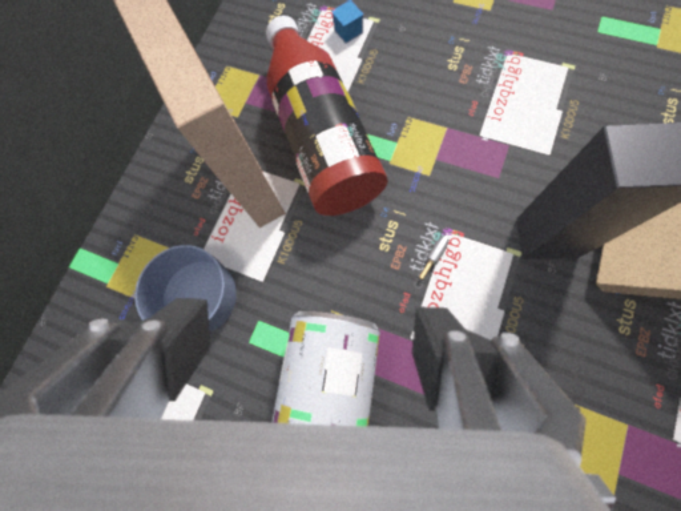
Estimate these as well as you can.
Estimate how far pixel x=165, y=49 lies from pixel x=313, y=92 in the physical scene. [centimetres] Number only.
12.1
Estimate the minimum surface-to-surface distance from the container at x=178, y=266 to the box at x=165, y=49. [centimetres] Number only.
4.4
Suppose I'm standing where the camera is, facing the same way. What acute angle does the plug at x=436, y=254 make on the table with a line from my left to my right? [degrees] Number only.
57
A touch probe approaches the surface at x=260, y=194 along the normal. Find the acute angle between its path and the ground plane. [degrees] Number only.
0
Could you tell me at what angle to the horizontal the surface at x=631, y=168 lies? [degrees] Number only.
0
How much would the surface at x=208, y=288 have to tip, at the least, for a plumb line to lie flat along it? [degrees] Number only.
90
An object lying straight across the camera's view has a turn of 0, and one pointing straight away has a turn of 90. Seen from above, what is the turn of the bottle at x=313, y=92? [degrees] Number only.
69
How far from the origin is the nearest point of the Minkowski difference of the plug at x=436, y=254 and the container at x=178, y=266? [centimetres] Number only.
15.5
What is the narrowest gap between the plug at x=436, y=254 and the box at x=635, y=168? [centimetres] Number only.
5.9
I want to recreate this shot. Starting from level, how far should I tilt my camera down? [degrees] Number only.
73
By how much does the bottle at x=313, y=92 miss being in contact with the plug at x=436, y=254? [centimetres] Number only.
6.2
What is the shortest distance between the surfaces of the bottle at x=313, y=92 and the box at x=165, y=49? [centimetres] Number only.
2.6
